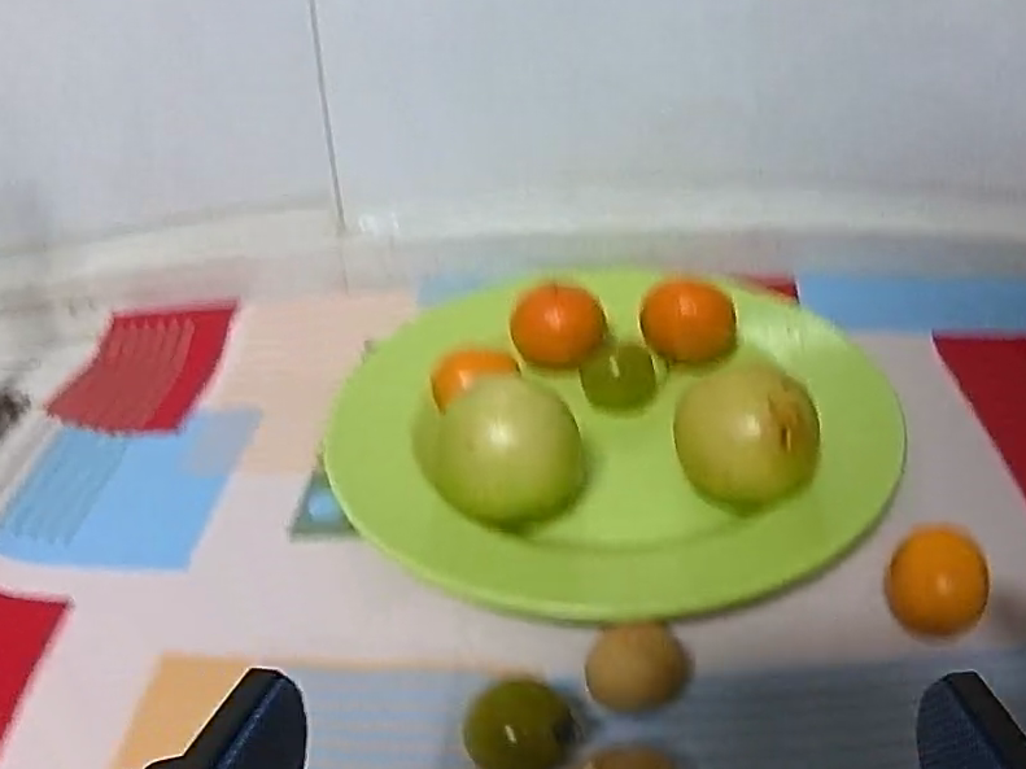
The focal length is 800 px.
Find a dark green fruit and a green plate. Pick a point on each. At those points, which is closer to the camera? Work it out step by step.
Dark green fruit: at (515, 725), depth ~ 18.8 cm
Green plate: at (645, 545), depth ~ 26.0 cm
Compare the depths: 18.8 < 26.0
Closer to the camera: dark green fruit
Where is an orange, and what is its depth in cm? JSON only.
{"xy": [941, 568], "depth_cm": 22.1}
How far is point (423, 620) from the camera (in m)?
0.244
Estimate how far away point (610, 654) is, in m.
0.209
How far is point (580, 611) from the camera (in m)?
0.223
